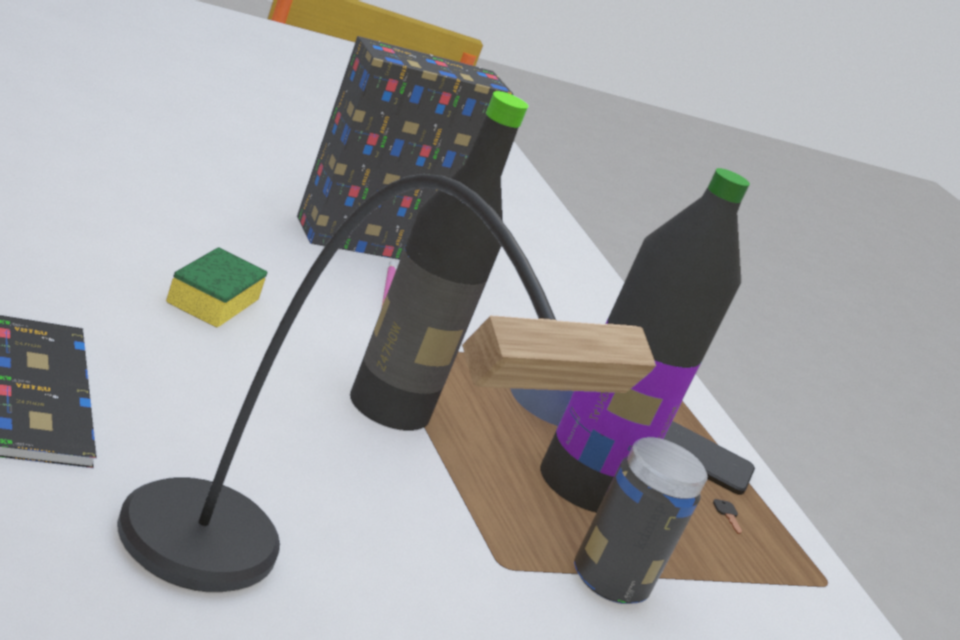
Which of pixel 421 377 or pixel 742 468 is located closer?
pixel 421 377

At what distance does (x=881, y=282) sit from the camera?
5.291 meters

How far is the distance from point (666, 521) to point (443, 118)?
0.568 m

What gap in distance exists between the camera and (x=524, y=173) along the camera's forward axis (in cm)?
193.3

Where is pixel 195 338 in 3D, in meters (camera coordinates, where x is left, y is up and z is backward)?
(0.251, -0.016, -1.204)

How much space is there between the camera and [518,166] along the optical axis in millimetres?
1950

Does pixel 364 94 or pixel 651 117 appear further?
pixel 651 117

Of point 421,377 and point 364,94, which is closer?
point 421,377

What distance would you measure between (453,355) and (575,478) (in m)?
0.150

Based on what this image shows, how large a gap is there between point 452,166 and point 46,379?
0.561m

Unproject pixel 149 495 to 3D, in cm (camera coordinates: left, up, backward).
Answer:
(23.1, -12.3, -95.7)

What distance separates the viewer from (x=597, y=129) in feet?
18.799

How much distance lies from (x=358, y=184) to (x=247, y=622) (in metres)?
0.639

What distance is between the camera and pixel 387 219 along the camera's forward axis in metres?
1.479

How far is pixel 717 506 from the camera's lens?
4.176 ft

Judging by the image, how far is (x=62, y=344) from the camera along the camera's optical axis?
3.609 ft

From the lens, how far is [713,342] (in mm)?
4126

